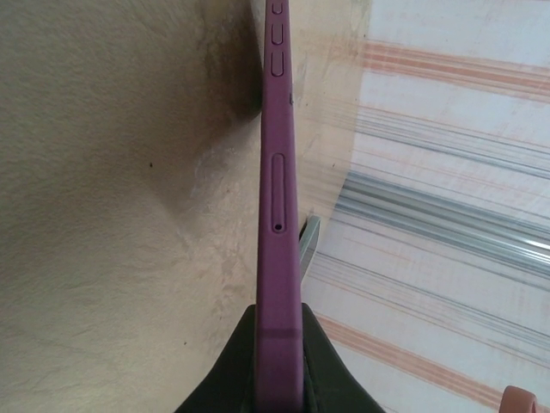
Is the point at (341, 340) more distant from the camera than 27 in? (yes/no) No.
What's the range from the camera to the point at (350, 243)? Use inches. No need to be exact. ~24 in.
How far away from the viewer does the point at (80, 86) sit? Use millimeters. ~75 mm.
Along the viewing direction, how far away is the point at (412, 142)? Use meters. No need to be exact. ~0.50 m.
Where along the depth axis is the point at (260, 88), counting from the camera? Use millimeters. ~164 mm.
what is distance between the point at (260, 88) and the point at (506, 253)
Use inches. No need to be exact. ~23 in.
